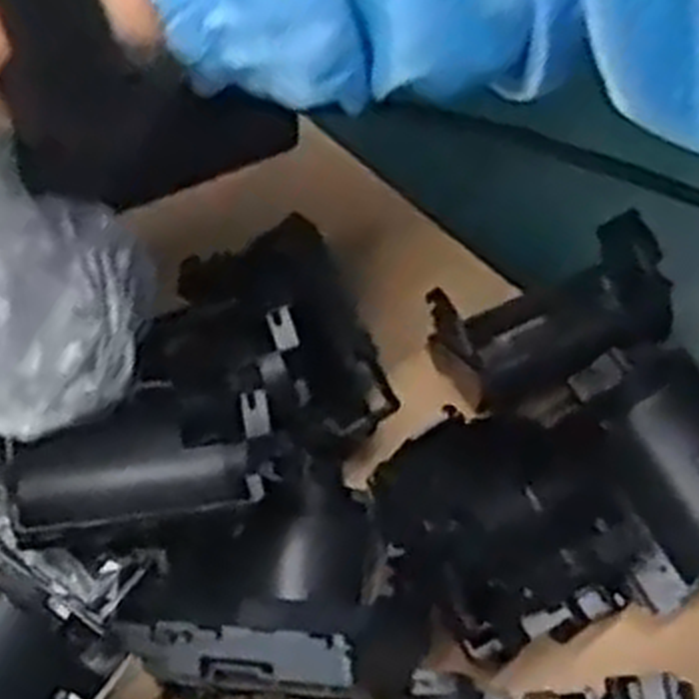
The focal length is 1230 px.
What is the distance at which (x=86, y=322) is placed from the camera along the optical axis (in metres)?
0.278

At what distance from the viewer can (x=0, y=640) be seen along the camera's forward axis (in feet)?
0.974

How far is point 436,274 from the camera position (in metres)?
0.420

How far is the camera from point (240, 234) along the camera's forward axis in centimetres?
43.7

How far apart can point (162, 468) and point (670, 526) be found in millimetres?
153

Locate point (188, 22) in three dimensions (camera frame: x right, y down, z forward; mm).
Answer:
(-33, -67, 254)

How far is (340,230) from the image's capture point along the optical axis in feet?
1.351

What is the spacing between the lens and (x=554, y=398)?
0.377 meters

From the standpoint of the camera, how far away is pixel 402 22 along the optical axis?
0.261 meters

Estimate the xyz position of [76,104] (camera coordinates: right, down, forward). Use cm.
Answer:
(-5.6, -5.0, 25.8)

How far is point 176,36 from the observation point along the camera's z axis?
25.6 centimetres

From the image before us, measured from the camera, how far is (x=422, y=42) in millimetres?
265

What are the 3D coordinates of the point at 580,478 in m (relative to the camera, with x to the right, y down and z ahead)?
(0.071, 0.040, 0.376)
